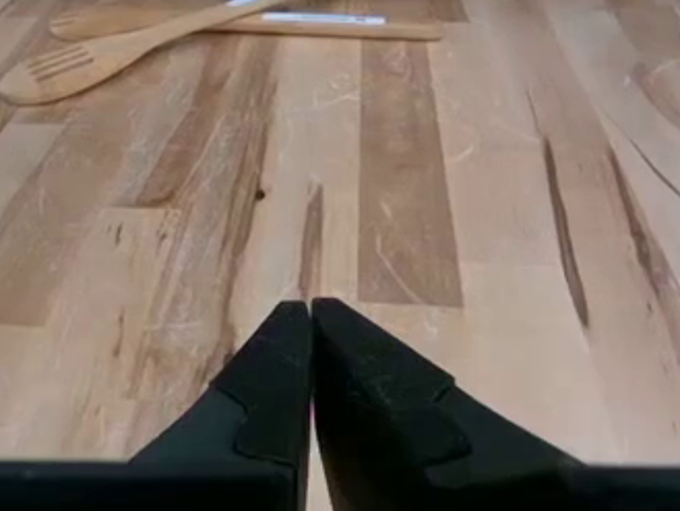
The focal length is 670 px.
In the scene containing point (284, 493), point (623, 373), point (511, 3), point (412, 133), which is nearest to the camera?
point (284, 493)

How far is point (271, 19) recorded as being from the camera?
48.3 centimetres

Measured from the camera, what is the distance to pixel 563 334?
0.921ft

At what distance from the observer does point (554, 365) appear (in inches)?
10.59

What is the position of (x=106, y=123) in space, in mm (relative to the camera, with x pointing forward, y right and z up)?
(396, -145, 82)

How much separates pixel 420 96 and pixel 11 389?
0.290 meters

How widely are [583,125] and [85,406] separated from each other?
0.306m

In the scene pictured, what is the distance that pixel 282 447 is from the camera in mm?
61

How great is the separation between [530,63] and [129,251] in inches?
11.55

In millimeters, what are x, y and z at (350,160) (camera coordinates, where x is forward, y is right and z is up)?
(369, 4, 52)

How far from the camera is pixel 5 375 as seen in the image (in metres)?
0.254

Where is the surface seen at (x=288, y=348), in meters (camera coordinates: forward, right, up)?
(0.084, -0.007, -0.012)

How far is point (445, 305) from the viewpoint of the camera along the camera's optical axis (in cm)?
29.1

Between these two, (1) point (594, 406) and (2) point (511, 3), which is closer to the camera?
(1) point (594, 406)

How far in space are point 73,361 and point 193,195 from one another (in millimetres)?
115

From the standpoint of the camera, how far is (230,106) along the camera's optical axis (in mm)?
411

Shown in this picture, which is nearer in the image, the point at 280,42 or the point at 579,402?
the point at 579,402

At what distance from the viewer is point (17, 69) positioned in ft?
1.423

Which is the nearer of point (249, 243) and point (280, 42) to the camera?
point (249, 243)

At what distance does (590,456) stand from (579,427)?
0.036 ft

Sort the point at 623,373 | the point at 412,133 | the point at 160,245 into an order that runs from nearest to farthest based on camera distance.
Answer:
the point at 623,373 → the point at 160,245 → the point at 412,133

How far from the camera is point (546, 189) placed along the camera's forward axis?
13.86 inches

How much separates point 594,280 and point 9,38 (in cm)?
45.3
